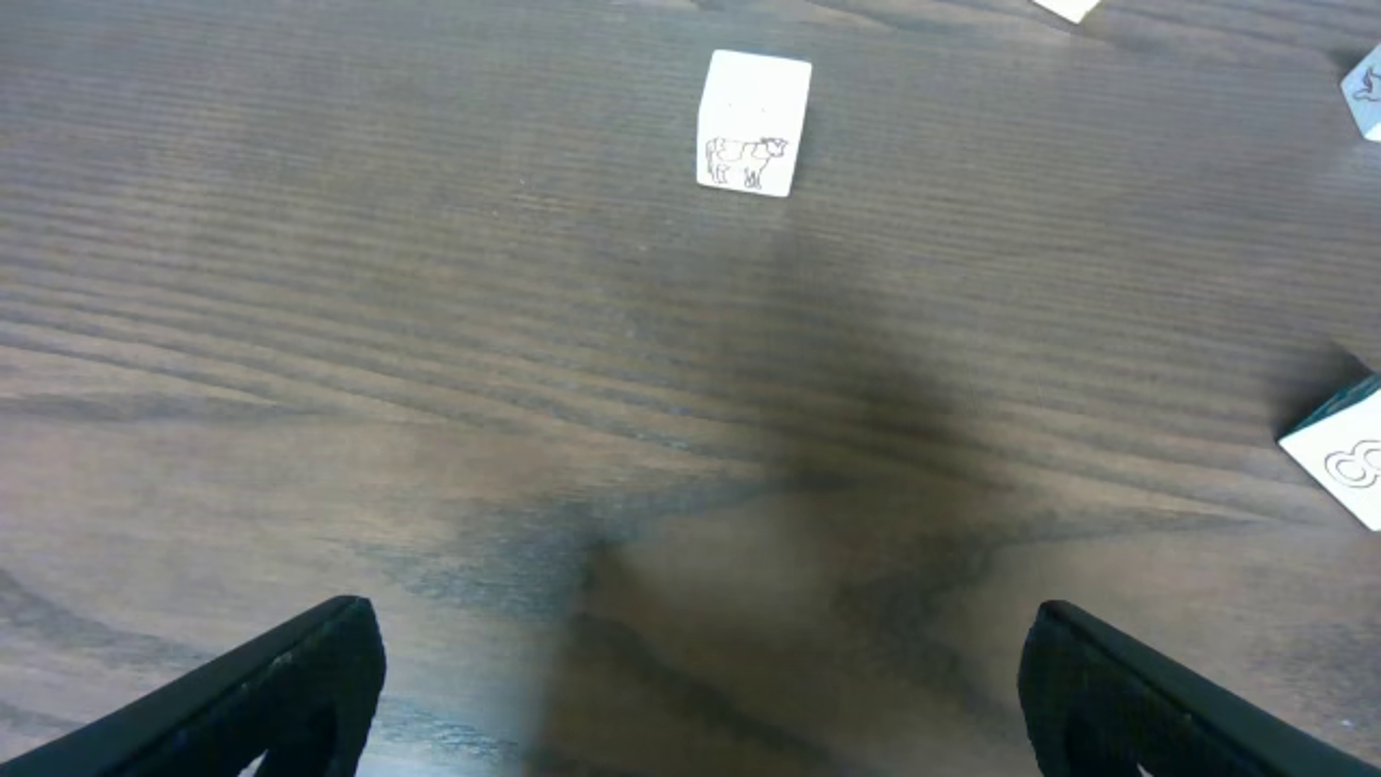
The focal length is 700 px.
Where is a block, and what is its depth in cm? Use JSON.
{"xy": [756, 85], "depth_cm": 20.9}
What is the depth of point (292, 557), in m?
0.176
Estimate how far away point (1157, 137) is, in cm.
24.3
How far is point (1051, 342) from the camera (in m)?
0.207
